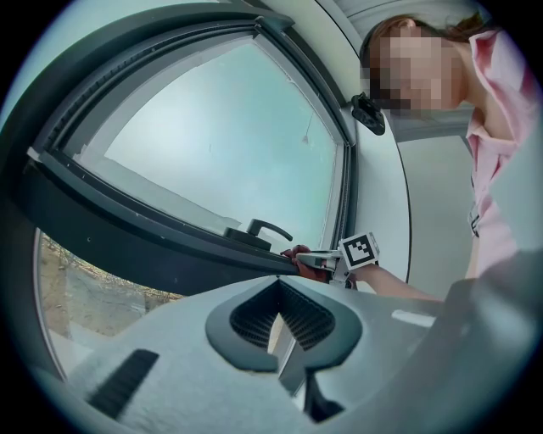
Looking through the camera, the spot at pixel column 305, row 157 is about 47.8 centimetres away.
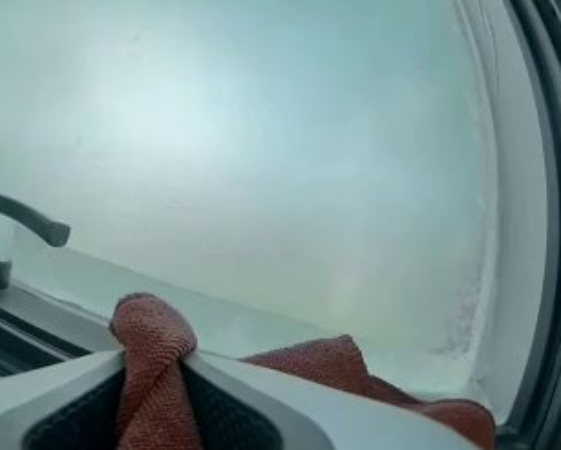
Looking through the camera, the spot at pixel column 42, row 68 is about 16.4 centimetres away.
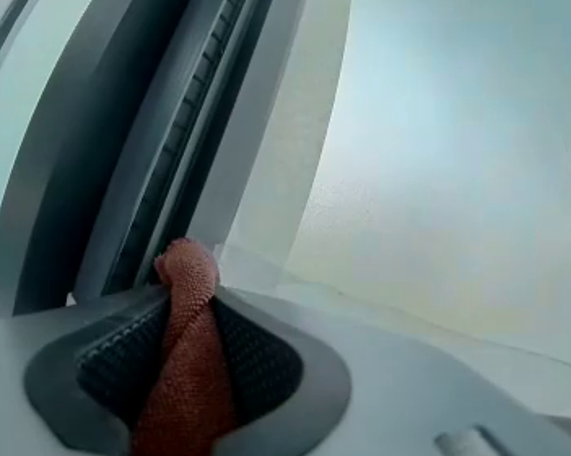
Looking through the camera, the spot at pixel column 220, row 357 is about 9.5 centimetres away.
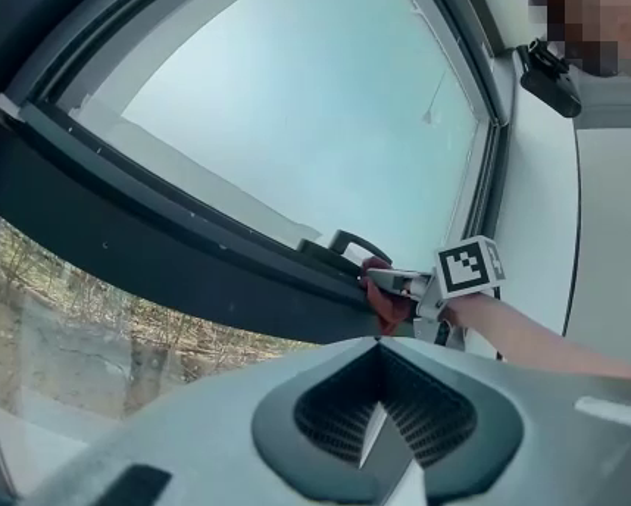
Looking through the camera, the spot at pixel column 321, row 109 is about 31.9 centimetres away.
